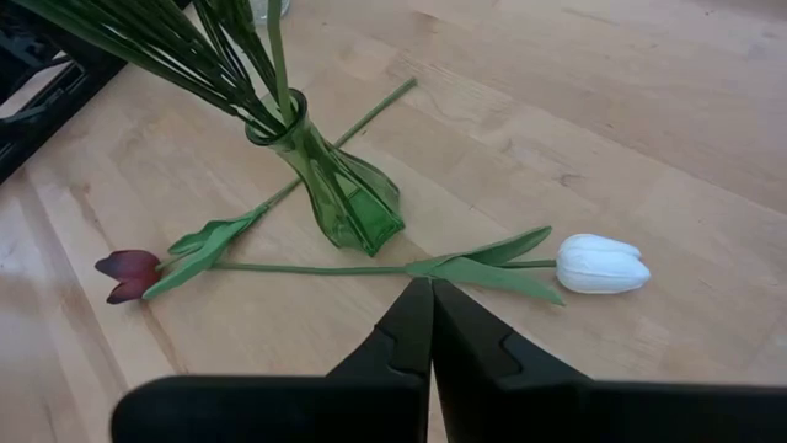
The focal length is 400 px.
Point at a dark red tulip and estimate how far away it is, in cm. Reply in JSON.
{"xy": [127, 273], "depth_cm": 33.3}
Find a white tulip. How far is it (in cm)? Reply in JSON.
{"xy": [601, 263], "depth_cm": 21.6}
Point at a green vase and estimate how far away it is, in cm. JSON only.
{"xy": [338, 186], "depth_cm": 24.8}
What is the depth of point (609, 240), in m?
0.22
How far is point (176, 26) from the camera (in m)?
0.15
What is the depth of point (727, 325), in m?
0.21
